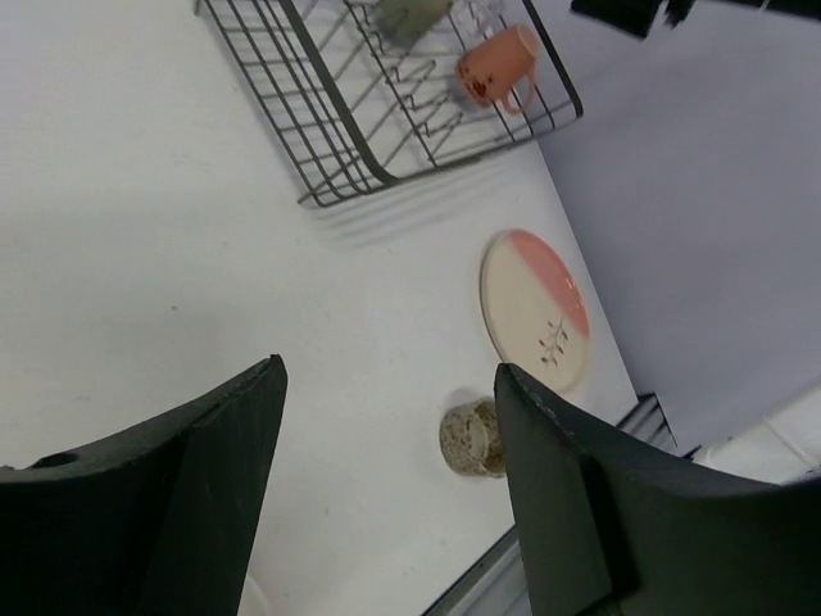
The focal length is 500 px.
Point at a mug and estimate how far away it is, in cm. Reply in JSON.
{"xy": [489, 71], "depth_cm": 58.7}
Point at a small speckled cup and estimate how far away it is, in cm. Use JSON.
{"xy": [468, 429], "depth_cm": 43.6}
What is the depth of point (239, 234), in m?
0.380
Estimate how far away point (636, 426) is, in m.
0.719
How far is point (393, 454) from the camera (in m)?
0.418
